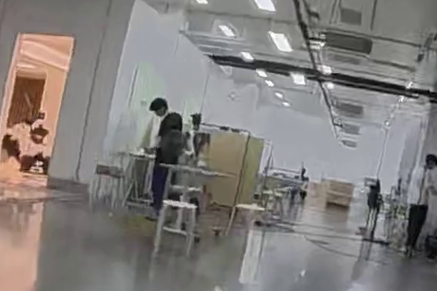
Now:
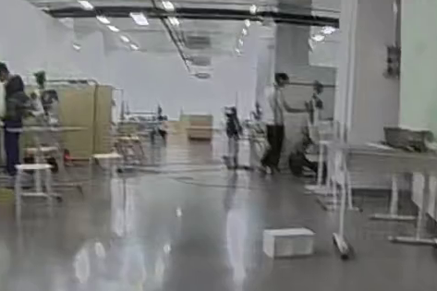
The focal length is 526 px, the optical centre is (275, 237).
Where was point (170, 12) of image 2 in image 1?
[328, 76]
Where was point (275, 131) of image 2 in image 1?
[418, 211]
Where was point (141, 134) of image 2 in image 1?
[283, 191]
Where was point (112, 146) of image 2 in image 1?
[254, 198]
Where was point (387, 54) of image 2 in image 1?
out of view
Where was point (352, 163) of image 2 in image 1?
out of view
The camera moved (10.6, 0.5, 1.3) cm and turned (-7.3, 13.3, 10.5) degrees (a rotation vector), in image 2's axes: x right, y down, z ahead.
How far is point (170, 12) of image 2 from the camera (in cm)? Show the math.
Match in image 1: (328, 76)
Lens distortion: too large to triangulate
Depth ≈ 680.3 cm
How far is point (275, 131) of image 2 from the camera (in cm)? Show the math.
Match in image 1: (418, 211)
Lens distortion: small
Corrected for the turn = (418, 211) rotated by (7.3, -13.3, -10.5) degrees = (281, 131)
Disparity in x = 281 - 275 = 6 px, too small to triangulate
Depth ≈ 710.4 cm
